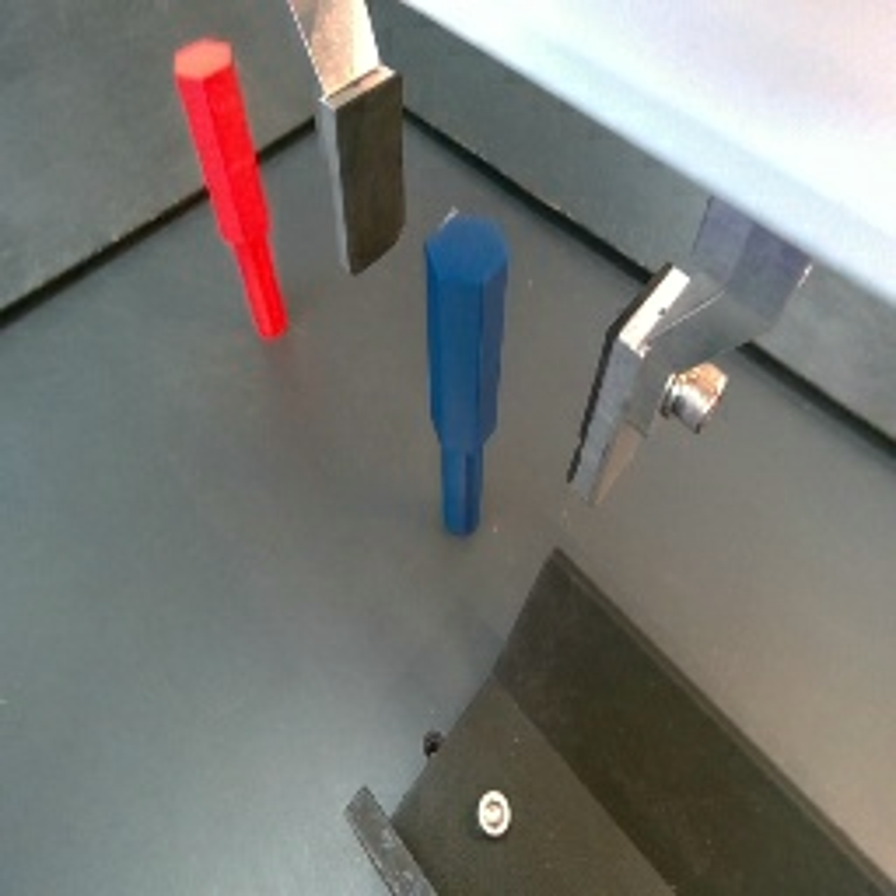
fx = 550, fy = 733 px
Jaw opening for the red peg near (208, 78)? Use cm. approximately 1.9 cm
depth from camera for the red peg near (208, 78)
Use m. approximately 0.194 m
